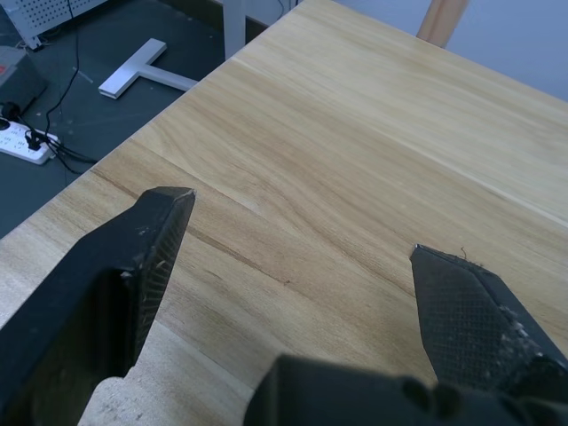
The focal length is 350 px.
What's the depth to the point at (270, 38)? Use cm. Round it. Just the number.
26
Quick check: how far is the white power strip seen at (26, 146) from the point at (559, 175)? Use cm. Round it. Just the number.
122
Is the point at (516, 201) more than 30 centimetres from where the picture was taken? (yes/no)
No
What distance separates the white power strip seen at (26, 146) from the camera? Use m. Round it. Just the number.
1.00
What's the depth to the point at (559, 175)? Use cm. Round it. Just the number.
19
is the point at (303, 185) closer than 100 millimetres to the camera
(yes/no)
No
